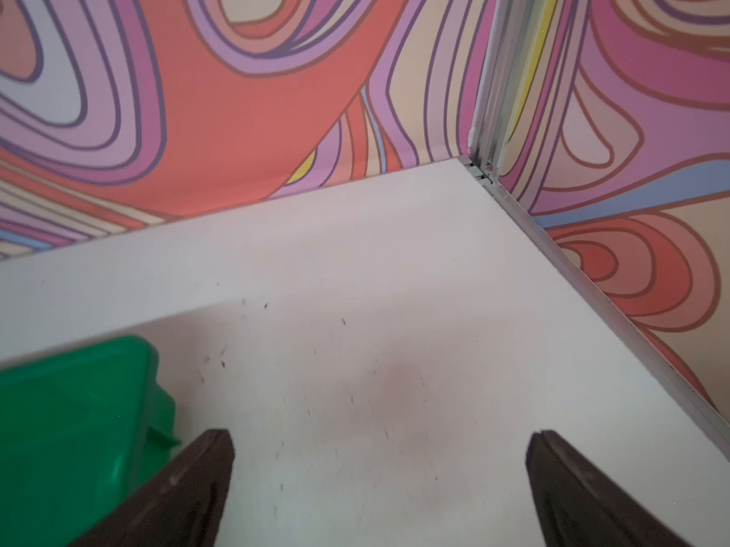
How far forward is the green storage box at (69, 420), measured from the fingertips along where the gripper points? about 73 mm
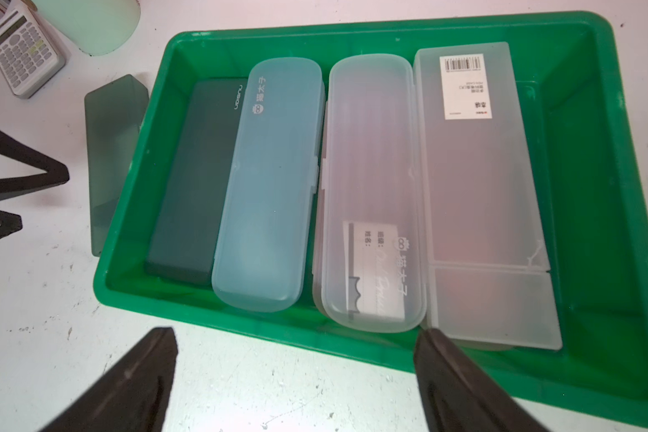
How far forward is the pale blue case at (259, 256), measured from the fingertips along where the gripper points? about 118 mm
